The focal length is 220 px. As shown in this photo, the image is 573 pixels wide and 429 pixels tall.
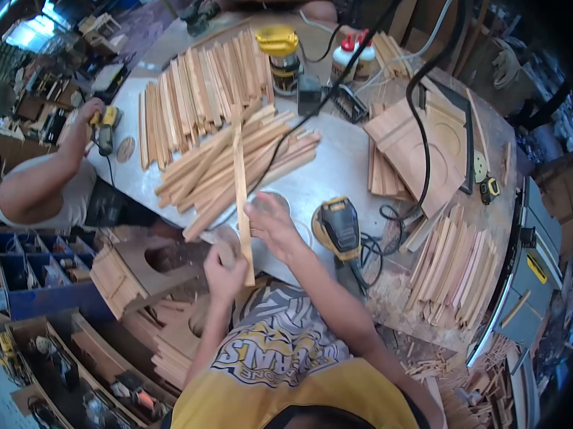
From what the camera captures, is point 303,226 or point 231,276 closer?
point 231,276

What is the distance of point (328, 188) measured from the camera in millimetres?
582

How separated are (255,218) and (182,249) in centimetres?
132.1

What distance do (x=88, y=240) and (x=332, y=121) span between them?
2157 millimetres

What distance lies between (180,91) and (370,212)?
70.4 cm

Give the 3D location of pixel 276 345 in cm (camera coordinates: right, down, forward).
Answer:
(-1.2, 19.7, 29.1)

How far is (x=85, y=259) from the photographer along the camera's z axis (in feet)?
3.550

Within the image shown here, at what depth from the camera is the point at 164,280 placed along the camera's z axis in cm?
103.0

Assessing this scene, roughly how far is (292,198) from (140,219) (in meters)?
0.737

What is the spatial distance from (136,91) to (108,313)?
1.194 metres

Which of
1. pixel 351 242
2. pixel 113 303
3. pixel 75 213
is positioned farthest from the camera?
pixel 113 303

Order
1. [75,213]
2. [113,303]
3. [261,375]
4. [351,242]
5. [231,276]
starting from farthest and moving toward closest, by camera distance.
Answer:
1. [113,303]
2. [75,213]
3. [351,242]
4. [231,276]
5. [261,375]

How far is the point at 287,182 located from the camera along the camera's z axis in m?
0.595

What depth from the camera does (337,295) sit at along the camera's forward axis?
1.208 ft

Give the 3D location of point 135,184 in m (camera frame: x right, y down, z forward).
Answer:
(-0.526, -0.114, 0.639)

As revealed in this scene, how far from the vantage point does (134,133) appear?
654mm

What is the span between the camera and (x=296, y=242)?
0.361 meters

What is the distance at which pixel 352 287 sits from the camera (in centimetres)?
49.0

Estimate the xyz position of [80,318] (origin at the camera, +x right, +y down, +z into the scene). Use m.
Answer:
(-1.173, 0.599, 0.737)

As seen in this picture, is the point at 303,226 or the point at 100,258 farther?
the point at 100,258

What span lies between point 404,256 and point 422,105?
0.485 meters

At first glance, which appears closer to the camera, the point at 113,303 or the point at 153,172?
the point at 153,172

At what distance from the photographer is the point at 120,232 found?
156.6 centimetres
